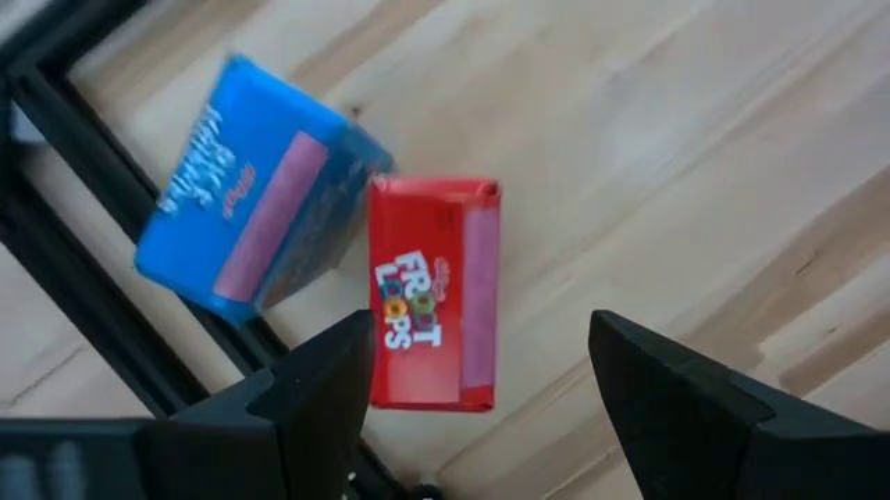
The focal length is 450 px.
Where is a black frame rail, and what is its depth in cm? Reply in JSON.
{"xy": [102, 170], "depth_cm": 24.0}
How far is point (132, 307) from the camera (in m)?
0.26
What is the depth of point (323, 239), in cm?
19.0
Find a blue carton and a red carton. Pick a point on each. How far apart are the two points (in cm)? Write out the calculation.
Blue carton: at (245, 209), depth ≈ 13.2 cm
Red carton: at (433, 290), depth ≈ 13.6 cm
Offset across the image ≈ 6.0 cm
Depth offset = 13.6 - 13.2 = 0.4 cm
Distance = √(offset across the image² + depth offset²) = √(6.0² + 0.4²) = 6.0 cm
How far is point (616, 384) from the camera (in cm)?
9.3
